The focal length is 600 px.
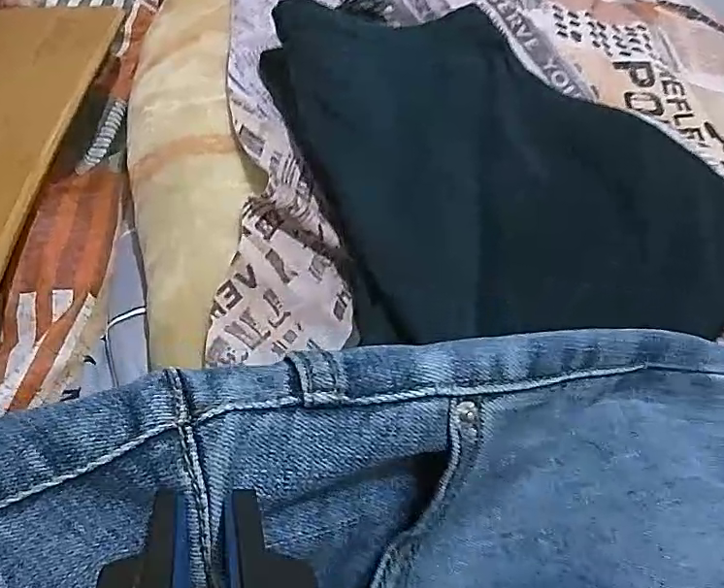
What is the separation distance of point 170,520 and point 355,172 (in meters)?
0.255

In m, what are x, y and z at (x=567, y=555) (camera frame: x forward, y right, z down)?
(0.144, 0.059, 0.067)

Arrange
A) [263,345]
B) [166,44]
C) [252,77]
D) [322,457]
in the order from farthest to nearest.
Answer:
[166,44]
[252,77]
[263,345]
[322,457]

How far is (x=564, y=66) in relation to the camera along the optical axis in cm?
49.6

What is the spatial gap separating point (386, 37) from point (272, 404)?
314 millimetres

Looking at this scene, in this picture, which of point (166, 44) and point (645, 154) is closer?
point (645, 154)

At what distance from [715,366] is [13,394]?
0.331 meters

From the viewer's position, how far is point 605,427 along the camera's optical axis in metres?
0.166

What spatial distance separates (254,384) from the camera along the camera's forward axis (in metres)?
0.131

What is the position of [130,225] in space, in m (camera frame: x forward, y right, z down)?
(0.361, -0.146, -0.046)

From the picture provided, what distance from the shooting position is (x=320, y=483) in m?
0.134

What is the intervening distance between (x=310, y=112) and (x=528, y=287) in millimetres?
158

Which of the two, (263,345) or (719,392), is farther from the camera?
(263,345)

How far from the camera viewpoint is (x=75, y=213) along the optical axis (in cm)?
36.1

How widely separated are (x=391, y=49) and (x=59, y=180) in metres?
0.245

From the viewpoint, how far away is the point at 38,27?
44.8 centimetres

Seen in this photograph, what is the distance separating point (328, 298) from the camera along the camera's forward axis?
29.6 centimetres

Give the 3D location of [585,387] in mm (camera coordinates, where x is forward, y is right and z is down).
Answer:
(169, 68, 26)

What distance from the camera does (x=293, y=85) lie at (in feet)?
1.141

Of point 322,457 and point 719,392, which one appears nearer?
point 322,457

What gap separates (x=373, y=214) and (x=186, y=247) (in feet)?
0.320

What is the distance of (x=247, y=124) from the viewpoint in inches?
13.67

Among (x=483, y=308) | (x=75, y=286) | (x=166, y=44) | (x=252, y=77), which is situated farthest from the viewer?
(x=166, y=44)
